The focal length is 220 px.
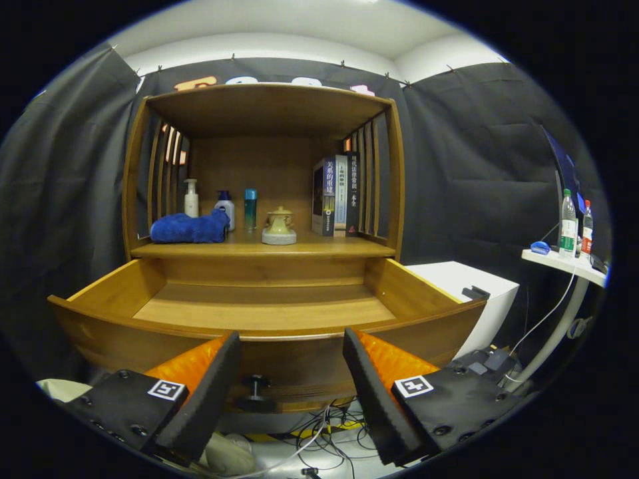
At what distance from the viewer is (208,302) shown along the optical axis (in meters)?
0.37

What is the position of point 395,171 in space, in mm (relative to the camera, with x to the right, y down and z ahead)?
(162, -162, 419)

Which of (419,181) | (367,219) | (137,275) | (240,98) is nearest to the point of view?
(137,275)

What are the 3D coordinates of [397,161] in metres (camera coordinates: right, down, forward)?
(0.166, -0.186, 0.409)

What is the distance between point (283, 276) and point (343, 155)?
409mm

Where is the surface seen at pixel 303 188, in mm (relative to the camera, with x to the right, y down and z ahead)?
(-52, -198, 719)

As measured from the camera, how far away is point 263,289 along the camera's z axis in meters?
0.47

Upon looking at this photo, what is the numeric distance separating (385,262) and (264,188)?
474 millimetres

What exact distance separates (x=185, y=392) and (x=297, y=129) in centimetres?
72.4

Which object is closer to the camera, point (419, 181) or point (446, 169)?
point (446, 169)

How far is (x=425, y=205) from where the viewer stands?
1255mm

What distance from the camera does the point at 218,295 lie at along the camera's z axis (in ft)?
1.36

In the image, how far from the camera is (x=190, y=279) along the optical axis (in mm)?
441

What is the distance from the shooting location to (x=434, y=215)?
1211 mm

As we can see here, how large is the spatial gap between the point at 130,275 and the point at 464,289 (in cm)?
77.9

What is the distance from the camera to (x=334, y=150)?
724mm

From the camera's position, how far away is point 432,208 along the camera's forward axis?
1214 mm

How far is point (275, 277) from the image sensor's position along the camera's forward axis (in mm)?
484

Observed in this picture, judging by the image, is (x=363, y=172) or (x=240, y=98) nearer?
(x=240, y=98)

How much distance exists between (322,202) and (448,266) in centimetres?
62.4

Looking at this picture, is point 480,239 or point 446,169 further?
point 446,169

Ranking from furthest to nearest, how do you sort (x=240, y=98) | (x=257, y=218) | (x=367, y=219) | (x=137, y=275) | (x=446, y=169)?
1. (x=446, y=169)
2. (x=257, y=218)
3. (x=367, y=219)
4. (x=240, y=98)
5. (x=137, y=275)

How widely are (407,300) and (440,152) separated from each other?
1.27 m
